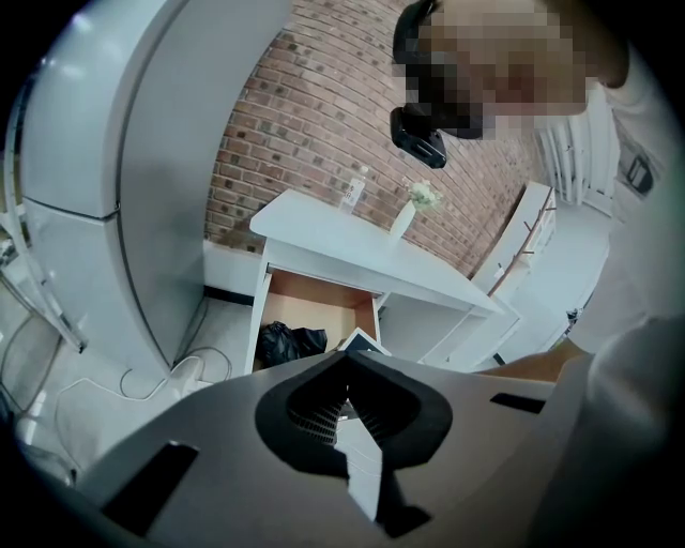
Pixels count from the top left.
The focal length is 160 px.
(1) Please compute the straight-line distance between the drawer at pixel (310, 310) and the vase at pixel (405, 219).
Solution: 61.5 cm
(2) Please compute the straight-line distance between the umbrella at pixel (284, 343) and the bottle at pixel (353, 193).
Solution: 61.0 cm
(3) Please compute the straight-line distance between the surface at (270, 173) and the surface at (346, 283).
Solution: 62.4 cm
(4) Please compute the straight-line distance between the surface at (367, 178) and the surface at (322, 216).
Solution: 45.7 cm
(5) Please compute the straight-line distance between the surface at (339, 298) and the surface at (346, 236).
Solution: 17.2 cm
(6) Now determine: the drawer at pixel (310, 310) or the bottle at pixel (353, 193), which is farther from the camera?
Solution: the bottle
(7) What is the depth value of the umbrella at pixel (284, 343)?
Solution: 30.0 cm
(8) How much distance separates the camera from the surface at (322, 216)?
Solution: 44.6 cm
